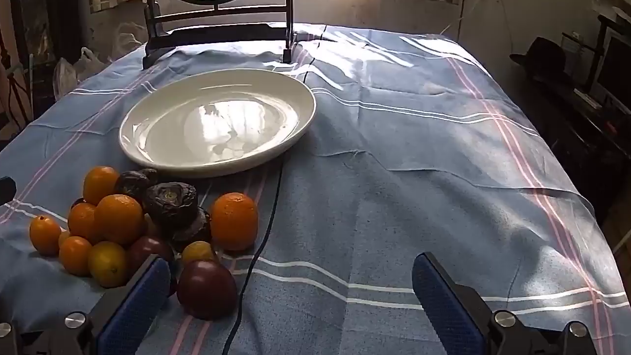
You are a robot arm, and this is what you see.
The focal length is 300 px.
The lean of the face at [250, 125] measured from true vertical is 88 deg.
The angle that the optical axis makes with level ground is 39 deg.
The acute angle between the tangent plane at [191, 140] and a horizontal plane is 0 deg.
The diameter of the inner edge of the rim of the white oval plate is 24.6 cm.
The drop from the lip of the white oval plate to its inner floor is 2.8 cm.
